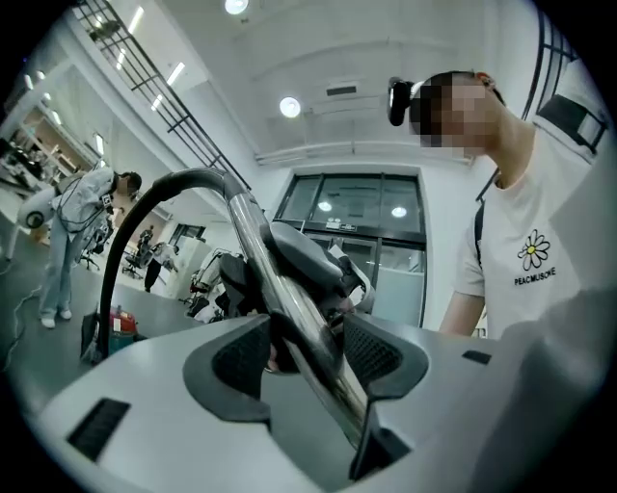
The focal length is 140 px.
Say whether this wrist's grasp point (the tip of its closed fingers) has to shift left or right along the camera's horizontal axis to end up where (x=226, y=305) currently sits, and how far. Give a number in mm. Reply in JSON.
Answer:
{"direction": "left", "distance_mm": 1577}

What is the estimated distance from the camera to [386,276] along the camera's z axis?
2.473 meters

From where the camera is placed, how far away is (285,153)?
3.932 m

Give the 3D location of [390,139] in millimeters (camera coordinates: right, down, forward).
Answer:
(2178, -2757, 3005)

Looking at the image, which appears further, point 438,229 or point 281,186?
point 281,186

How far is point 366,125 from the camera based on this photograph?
2941mm

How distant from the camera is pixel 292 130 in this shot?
144.59 inches

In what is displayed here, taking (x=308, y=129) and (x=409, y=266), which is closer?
(x=409, y=266)

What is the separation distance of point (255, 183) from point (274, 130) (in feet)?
5.885

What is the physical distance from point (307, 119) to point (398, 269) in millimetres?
4259

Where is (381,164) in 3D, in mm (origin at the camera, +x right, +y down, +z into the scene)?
(1854, -2023, 3162)

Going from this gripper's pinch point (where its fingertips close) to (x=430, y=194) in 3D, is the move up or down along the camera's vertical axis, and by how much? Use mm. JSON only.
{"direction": "up", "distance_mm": 1094}

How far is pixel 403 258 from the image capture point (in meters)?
2.506

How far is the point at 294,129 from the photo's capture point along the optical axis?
143.07 inches

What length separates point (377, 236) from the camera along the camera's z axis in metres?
2.746

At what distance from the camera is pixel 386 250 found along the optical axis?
268.1cm

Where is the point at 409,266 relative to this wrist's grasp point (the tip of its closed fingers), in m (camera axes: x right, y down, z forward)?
(1.913, 0.356, 2.304)

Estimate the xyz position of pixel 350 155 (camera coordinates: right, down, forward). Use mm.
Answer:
(1157, -2398, 3478)

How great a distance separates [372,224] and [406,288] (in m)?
1.482

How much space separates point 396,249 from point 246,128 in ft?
16.901

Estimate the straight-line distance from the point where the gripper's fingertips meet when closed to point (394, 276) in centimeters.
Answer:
286.4

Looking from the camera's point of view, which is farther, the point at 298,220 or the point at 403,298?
the point at 298,220

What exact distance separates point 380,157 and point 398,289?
323.5cm

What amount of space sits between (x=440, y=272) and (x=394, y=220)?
56.42 inches

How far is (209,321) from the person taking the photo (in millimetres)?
2256
